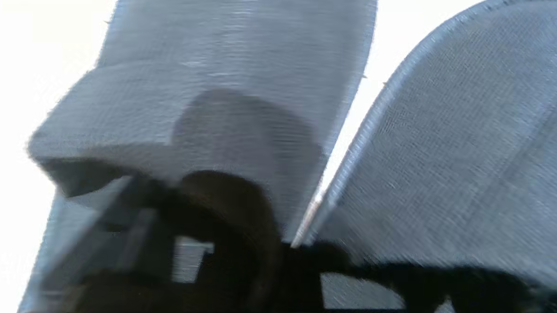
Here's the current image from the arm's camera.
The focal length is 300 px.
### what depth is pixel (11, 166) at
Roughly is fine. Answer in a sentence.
Pixel (11, 166) sits 0.11m from the camera.

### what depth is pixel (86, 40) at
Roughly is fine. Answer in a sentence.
Pixel (86, 40) sits 0.12m from the camera.

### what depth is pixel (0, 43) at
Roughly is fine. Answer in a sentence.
Pixel (0, 43) sits 0.11m from the camera.

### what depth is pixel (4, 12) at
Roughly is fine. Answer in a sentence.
Pixel (4, 12) sits 0.11m from the camera.

